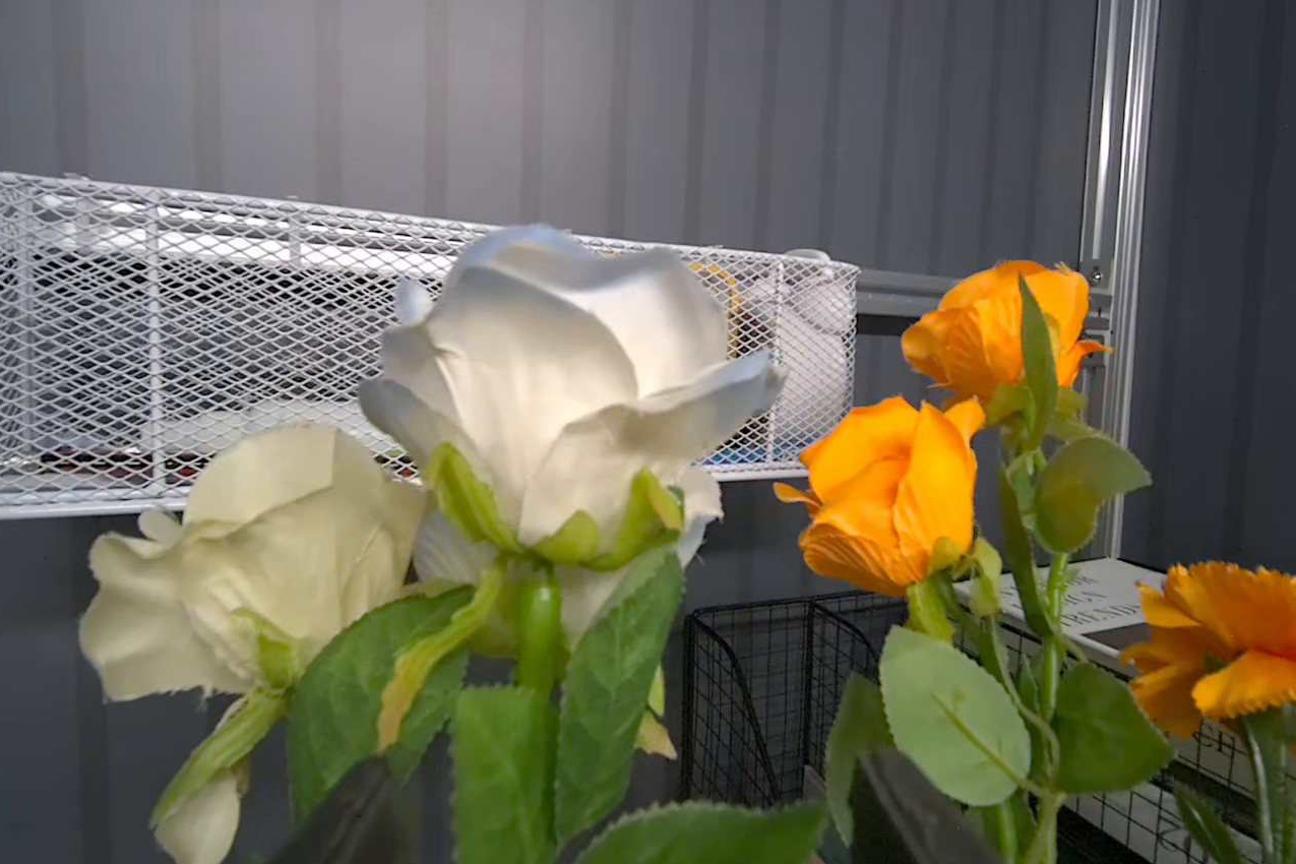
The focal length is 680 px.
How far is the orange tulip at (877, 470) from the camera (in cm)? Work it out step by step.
Real size ≈ 5.9 cm
Endpoints: (867, 588), (884, 401)
Apparent size = √((884 − 867)² + (588 − 401)²) = 188 px
Depth = focal length × real size / apparent size = 680 × 5.9 / 188 = 21.3 cm
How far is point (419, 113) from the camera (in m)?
0.384
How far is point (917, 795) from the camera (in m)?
0.083
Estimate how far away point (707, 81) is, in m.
0.449
